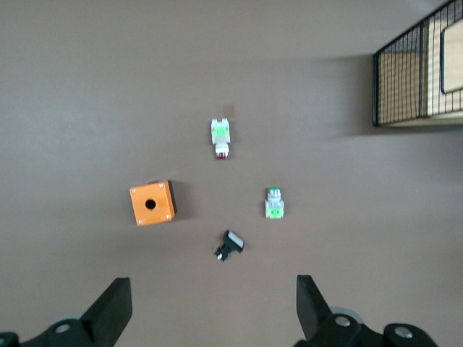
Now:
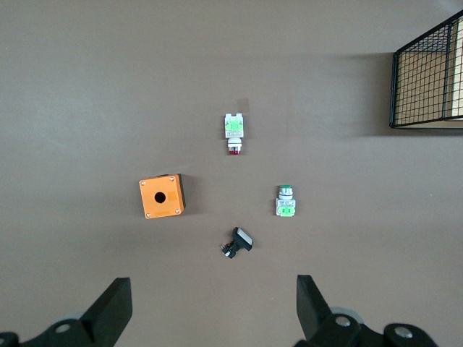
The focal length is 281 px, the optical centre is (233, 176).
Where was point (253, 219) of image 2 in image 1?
[243, 221]
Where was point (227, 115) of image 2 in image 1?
[213, 121]
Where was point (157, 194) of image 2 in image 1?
[147, 201]
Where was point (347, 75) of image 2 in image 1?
[329, 77]
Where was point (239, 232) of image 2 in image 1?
[230, 235]
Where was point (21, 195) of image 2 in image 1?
[15, 207]
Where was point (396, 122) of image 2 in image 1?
[379, 121]
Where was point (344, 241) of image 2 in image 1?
[334, 239]
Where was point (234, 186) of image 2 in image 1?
[224, 190]
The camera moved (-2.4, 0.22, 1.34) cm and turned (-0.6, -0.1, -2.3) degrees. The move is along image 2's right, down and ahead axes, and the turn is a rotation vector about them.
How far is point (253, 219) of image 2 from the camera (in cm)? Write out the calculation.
In image 1: (243, 221)
Lens distortion: small
With the camera's turn undone = (243, 221) rotated by (0.6, 0.1, 2.3) degrees = (242, 218)
Parallax in x = 242 - 253 = -11 px
Pixels from centre = 242 - 233 = 9 px
Depth = (focal length * move right - pixels from centre * move ahead) / parallax = (281 * (-2.4) - 9 * 1.34) / (-11) = (-674.4 - 12.06) / (-11) = -686.46 / (-11) = 62.4 cm
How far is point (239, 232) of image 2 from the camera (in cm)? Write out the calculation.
In image 1: (230, 235)
Lens distortion: small
With the camera's turn undone = (230, 235) rotated by (0.6, 0.1, 2.3) degrees = (228, 232)
Parallax in x = 228 - 239 = -11 px
Pixels from centre = 228 - 233 = -5 px
Depth = (focal length * move right - pixels from centre * move ahead) / parallax = (281 * (-2.4) - (-5) * 1.34) / (-11) = (-674.4 - (-6.7)) / (-11) = -667.7 / (-11) = 60.7 cm
